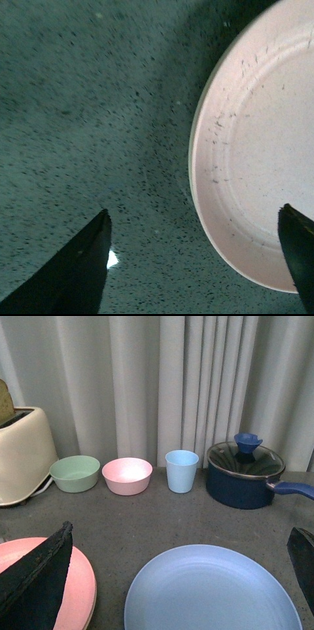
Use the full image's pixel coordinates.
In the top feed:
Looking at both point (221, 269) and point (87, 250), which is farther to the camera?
point (221, 269)

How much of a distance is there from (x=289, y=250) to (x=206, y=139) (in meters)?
0.10

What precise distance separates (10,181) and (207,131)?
14.2 cm

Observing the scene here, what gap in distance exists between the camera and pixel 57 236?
20.1 cm

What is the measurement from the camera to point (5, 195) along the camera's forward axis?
0.622 ft

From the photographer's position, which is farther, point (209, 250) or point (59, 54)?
point (209, 250)

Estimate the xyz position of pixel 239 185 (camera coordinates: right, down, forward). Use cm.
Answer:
(6.5, 2.2, 20.1)

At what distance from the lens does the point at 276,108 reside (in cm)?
19.1

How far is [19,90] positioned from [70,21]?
0.06m

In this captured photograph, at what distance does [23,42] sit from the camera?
17.1cm

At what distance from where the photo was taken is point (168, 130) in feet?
0.64

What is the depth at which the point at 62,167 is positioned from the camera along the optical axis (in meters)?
0.19

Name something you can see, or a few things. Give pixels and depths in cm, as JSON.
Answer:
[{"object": "bare speckled table", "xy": [58, 98], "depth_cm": 18.1}, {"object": "pink plate", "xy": [299, 131], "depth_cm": 19.9}]

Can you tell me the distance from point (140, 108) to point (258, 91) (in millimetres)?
86

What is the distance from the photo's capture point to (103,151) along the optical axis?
193 millimetres

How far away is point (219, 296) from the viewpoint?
0.23 m

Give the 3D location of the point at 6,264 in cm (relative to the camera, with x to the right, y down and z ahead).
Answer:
(-11.4, 8.2, 20.1)

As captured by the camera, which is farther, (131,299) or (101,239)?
(131,299)
